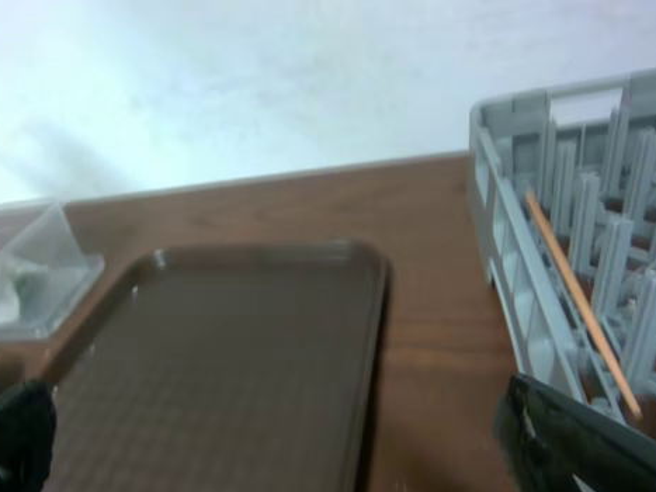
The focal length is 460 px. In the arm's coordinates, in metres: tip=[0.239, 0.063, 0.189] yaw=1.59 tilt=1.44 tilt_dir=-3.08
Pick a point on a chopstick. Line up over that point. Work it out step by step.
Chopstick: at (596, 331)
Spot straight below the gripper: below the picture
Gap right in the picture: about 0.169 m
Gap up in the picture: about 0.162 m
Picture right, in the arm's axes = (cos(yaw), sin(yaw)) = (cos(1.59), sin(1.59)) = (-0.019, 1.000)
Picture up, in the arm's axes = (-sin(yaw), cos(yaw)) = (-1.000, -0.019)
Move = gap right * picture right + gap up * picture up = 0.169 * (-0.019, 1.000) + 0.162 * (-1.000, -0.019) = (-0.165, 0.166) m
Target = tip + move = (0.239, 0.063) + (-0.165, 0.166) = (0.074, 0.229) m
Length of the move = sqrt((-0.165)^2 + 0.166^2) = 0.234 m
Lined up to begin with (within 0.02 m)? 0.234 >= 0.02, so no
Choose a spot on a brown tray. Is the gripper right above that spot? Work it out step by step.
Brown tray: at (214, 392)
Spot straight below the gripper: below the picture
Gap right in the picture: about -0.103 m
Gap up in the picture: about 0.185 m
Picture right, in the arm's axes = (cos(yaw), sin(yaw)) = (cos(1.59), sin(1.59)) = (-0.019, 1.000)
Picture up, in the arm's axes = (-sin(yaw), cos(yaw)) = (-1.000, -0.019)
Move = gap right * picture right + gap up * picture up = -0.103 * (-0.019, 1.000) + 0.185 * (-1.000, -0.019) = (-0.183, -0.107) m
Target = tip + move = (0.239, 0.063) + (-0.183, -0.107) = (0.056, -0.044) m
Length of the move = sqrt((-0.183)^2 + (-0.107)^2) = 0.212 m
Lined up (within 0.02 m)? 0.212 >= 0.02, so no
